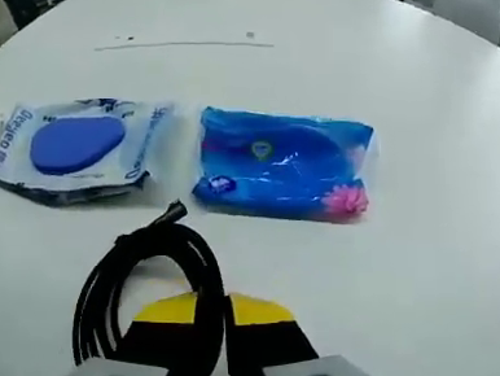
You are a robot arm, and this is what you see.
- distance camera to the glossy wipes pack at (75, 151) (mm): 227
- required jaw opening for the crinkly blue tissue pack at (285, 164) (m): 0.074
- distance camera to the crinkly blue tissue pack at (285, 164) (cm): 19.8
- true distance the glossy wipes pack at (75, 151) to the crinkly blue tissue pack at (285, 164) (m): 0.181
